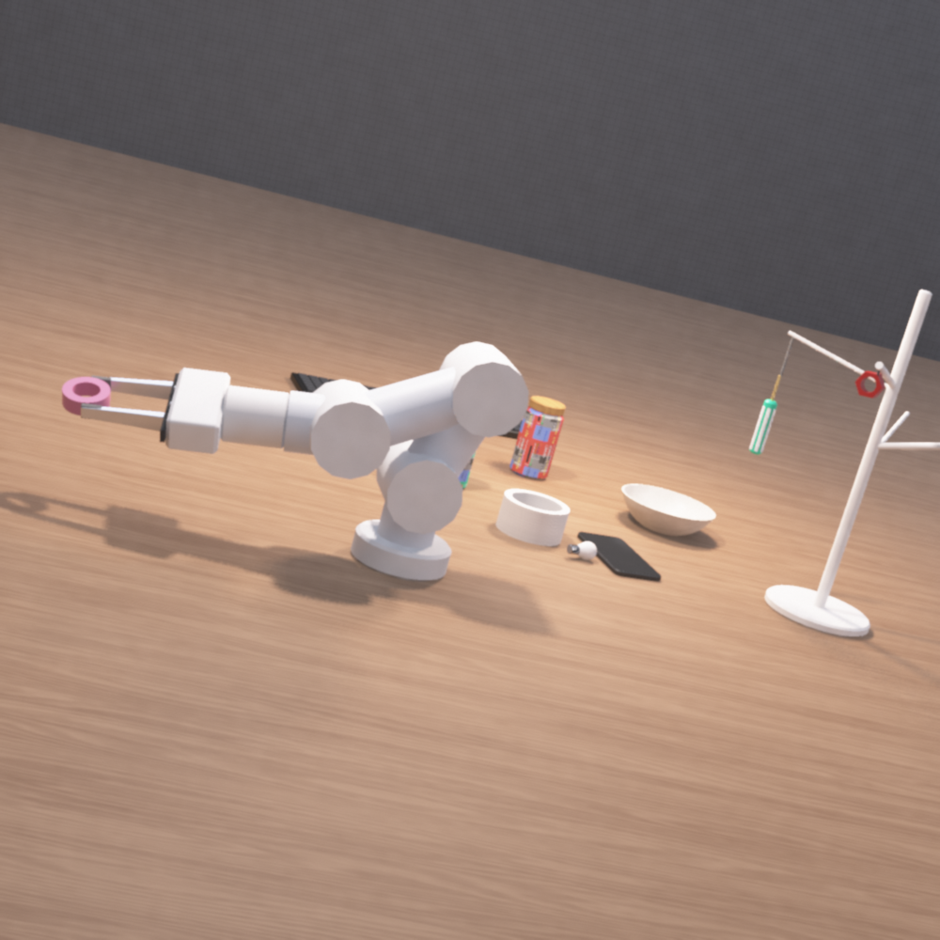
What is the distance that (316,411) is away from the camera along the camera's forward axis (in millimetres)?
1801

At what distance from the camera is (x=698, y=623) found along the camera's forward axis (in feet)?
6.641

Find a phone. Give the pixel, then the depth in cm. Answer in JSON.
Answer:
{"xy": [620, 556], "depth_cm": 219.3}

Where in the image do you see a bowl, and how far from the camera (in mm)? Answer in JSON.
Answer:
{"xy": [666, 504], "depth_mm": 2488}

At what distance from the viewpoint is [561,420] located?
249.3cm

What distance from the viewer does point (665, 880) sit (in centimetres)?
132.9

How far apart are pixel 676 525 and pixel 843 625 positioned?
33.0 centimetres

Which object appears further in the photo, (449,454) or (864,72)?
(864,72)

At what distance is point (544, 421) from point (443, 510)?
2.076ft

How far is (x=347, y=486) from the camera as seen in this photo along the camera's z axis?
2.203m

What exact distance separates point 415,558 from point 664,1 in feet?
12.619

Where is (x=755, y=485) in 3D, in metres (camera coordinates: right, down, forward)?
(0.534, 0.029, 2.901)

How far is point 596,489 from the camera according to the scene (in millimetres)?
2560

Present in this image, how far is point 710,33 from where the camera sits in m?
5.295

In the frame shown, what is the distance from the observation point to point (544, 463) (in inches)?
98.55

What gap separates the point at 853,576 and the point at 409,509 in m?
0.908

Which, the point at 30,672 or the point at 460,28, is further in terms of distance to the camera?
the point at 460,28

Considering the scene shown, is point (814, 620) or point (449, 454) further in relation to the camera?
point (814, 620)

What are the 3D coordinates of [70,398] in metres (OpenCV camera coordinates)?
(-0.459, -0.083, 1.782)
